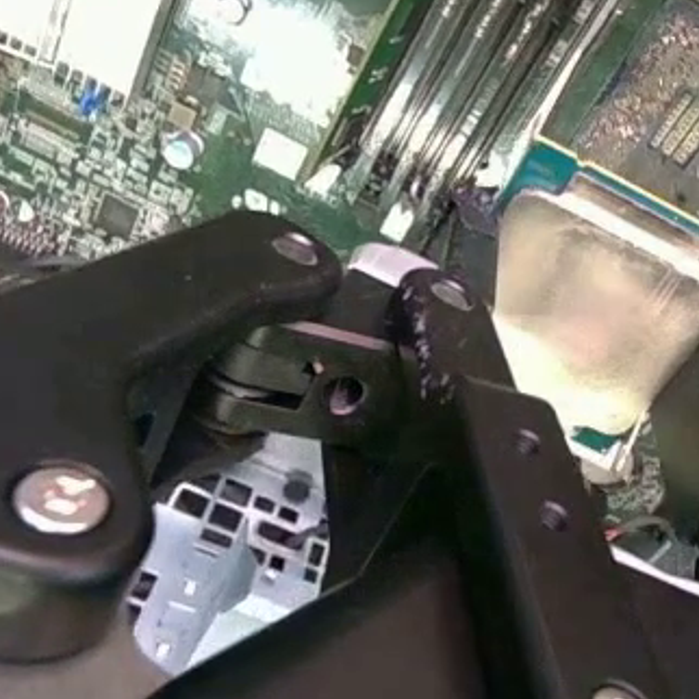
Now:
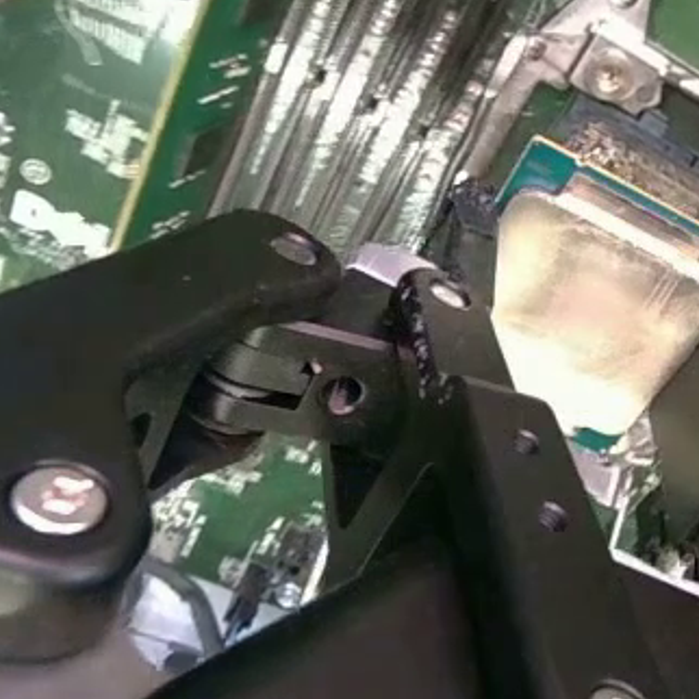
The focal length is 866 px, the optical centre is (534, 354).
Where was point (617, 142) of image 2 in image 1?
[696, 28]
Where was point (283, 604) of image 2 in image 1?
hidden
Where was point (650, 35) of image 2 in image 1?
out of view
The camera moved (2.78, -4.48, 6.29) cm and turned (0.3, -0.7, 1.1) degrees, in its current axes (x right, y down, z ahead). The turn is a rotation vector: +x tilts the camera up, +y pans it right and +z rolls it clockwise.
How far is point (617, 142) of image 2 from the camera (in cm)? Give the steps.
In image 1: (696, 28)
Lens distortion: small
With the camera's turn undone = (696, 28) rotated by (-0.3, 0.7, -1.1) degrees = (700, 29)
Parallax in y = 29 - 142 = -113 px
Pixels from centre = 29 - 354 = -325 px
Depth = (focal length * move down - pixels from centre * move ahead) / parallax = (866 * (-4.48) - (-325) * 6.29) / (-113) = (-3879.68 - (-2044.25)) / (-113) = -1835.43 / (-113) = 16.2 cm
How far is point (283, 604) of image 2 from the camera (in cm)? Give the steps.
In image 1: hidden, so can't triangulate
Estimated depth ≈ 24.4 cm
